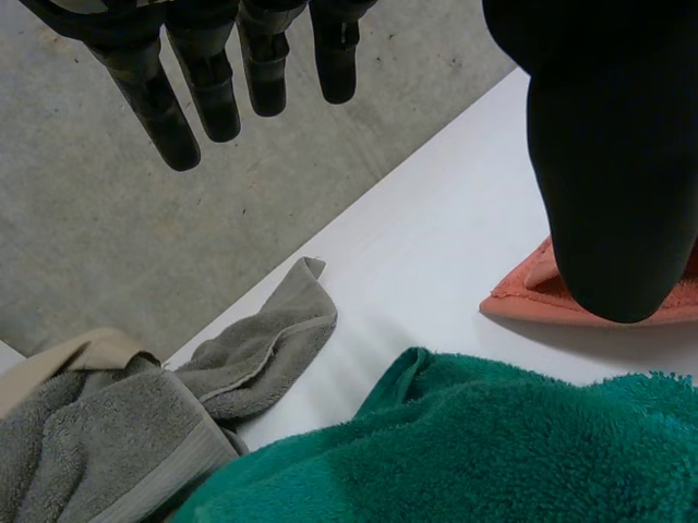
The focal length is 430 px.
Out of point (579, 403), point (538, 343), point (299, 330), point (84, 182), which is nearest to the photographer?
point (579, 403)

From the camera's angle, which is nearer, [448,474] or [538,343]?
[448,474]

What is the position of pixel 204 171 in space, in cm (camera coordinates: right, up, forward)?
(-20.8, 13.4, 61.0)

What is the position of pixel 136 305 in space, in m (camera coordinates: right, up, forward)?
(-0.312, -0.059, 0.625)

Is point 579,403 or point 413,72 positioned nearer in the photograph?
point 579,403

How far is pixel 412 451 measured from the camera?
0.147 meters

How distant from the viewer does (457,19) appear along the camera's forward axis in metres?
0.683

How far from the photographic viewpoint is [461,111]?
2.386 ft

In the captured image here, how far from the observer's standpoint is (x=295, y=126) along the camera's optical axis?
2.094 ft

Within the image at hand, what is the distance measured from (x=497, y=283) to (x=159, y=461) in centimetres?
28.1

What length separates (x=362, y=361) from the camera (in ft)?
1.168

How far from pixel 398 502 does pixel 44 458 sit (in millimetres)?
293

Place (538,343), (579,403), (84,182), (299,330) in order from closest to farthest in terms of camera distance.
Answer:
(579,403)
(538,343)
(299,330)
(84,182)

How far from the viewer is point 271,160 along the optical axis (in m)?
0.639

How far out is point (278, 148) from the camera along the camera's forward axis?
0.639 m

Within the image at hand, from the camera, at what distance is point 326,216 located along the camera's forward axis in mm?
692

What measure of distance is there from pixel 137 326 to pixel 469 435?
60.7 centimetres

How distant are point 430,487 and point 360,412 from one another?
0.567 feet

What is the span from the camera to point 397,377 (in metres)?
0.289

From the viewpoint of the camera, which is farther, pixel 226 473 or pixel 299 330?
pixel 299 330

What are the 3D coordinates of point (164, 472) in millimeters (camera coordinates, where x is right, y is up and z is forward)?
(-131, -147, 300)

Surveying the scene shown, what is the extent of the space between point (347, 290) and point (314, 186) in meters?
0.255

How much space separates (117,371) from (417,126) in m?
0.560
